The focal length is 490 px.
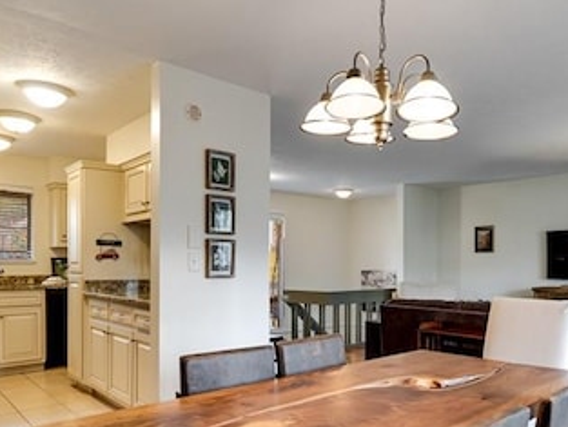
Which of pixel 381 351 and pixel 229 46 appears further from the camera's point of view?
pixel 381 351

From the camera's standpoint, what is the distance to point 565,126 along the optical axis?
4.29 metres

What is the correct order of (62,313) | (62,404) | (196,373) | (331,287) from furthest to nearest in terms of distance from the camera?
(331,287) → (62,313) → (62,404) → (196,373)

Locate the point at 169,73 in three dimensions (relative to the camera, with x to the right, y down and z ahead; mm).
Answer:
(-685, -835, 3194)

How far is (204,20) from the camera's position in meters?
2.65

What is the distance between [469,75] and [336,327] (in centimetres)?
292

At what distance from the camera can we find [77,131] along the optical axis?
479 centimetres

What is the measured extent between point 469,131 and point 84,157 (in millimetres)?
4183

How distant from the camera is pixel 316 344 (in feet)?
6.83

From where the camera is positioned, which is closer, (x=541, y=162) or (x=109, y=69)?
(x=109, y=69)

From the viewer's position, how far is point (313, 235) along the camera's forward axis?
8711mm

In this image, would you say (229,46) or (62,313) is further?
(62,313)

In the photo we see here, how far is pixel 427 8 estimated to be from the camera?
8.10 ft

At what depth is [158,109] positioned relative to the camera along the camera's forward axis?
314 cm

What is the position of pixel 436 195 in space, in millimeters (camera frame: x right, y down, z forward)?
(2483, -261, 7846)

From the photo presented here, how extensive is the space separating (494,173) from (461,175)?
16.4 inches

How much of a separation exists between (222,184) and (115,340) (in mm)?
1592

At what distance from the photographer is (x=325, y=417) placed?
136 cm

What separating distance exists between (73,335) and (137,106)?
228 cm

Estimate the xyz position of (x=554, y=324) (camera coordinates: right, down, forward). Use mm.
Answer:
(1308, 537, 2236)

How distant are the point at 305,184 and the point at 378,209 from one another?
78.7 inches

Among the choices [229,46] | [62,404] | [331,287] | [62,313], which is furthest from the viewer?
[331,287]

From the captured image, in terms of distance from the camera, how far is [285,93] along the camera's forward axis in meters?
3.65
